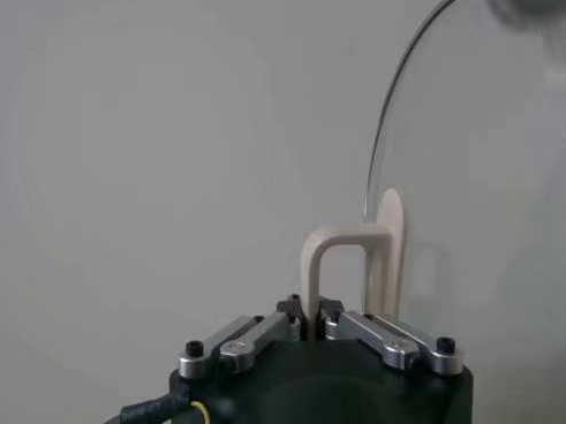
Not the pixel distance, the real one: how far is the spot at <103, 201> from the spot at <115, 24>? I'd say 28.2 cm.
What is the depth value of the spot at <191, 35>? 55.9 cm from the camera.
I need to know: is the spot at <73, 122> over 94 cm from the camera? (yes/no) no
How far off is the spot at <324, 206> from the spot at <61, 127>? Roughly 45.7 cm.
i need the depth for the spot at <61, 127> It's roughly 63.6 cm from the lens.
